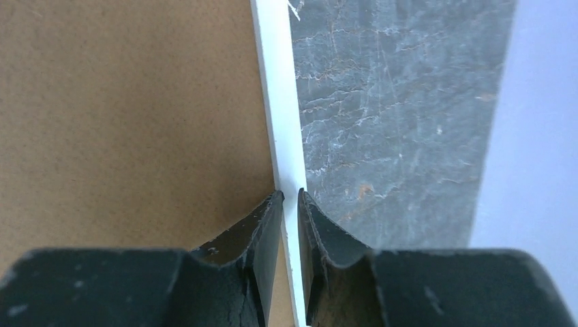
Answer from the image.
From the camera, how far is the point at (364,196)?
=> 0.235 m
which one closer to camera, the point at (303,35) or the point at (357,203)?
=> The point at (303,35)
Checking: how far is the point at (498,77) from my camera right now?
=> 0.379 m
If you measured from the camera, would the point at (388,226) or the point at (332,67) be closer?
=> The point at (332,67)
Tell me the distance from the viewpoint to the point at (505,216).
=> 0.399 m
